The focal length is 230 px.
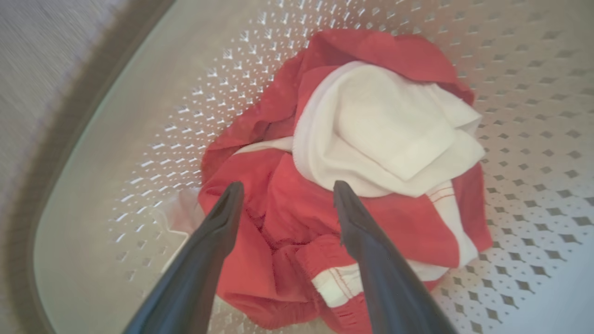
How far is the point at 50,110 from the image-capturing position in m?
0.236

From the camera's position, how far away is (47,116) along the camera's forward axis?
0.775 ft

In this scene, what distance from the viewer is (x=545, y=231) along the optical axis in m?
0.134

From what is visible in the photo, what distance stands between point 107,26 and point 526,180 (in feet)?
1.272

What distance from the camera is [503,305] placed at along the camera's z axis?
5.24 inches

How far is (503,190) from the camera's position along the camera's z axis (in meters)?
0.160

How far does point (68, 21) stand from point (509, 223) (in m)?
0.441

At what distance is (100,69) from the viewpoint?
0.751ft

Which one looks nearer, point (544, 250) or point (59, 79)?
point (544, 250)

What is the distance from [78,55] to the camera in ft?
0.749

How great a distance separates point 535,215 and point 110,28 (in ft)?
1.305

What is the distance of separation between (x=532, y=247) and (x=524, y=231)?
0.012 m

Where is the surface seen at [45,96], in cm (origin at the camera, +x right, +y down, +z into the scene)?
(-27.2, -6.9, 23.4)

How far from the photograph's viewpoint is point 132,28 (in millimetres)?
222

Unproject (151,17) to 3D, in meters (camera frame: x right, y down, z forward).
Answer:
(-0.143, -0.142, 0.220)

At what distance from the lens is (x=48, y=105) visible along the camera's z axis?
0.235 metres

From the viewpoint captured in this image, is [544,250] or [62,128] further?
[62,128]

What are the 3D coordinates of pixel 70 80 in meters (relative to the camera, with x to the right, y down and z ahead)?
(-0.239, -0.085, 0.232)

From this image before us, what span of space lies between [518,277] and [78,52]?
0.426 m

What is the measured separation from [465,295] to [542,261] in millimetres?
53
